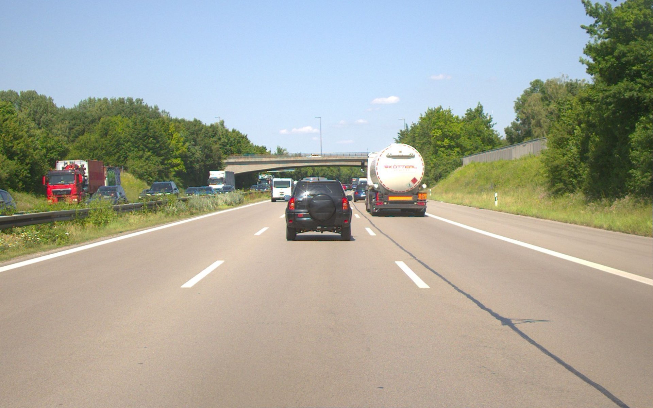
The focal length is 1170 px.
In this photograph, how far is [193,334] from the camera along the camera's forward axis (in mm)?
11622

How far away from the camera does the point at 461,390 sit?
28.4 feet

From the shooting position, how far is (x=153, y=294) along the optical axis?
15936mm

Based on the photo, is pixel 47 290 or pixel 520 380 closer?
pixel 520 380

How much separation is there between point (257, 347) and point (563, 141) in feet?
197

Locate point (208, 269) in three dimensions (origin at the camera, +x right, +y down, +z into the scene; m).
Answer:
(-2.05, 1.22, 20.56)

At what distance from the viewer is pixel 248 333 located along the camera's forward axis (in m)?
11.9

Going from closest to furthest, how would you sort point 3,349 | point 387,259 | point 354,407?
1. point 354,407
2. point 3,349
3. point 387,259

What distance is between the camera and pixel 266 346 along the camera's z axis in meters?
10.8

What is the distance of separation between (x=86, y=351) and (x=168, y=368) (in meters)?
1.33

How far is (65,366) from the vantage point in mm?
9694

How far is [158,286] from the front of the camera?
56.8 feet

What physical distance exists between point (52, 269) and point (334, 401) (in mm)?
13070

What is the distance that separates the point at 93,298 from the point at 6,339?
3.97 meters

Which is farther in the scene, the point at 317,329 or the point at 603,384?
the point at 317,329

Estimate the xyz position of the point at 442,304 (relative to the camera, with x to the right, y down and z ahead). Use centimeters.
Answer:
(151, 133, 1485)

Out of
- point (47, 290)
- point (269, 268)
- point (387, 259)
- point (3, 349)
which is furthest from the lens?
point (387, 259)

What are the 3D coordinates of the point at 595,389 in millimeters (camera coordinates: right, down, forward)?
(2034, 1418, 8755)

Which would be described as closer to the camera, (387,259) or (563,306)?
(563,306)

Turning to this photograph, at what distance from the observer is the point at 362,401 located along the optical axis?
322 inches

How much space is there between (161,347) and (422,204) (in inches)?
1673

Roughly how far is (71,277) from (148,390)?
10.5m

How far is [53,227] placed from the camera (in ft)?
106
